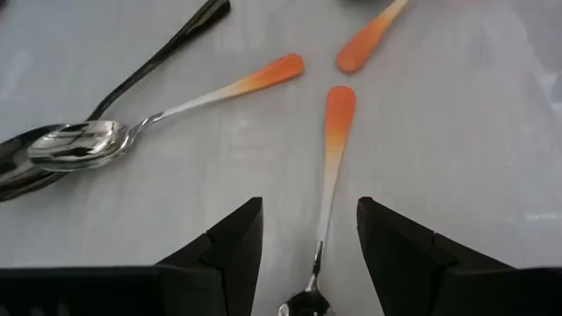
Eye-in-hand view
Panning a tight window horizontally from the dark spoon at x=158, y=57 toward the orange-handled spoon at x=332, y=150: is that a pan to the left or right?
right
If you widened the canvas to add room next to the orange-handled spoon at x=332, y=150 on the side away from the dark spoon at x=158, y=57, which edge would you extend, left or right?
right
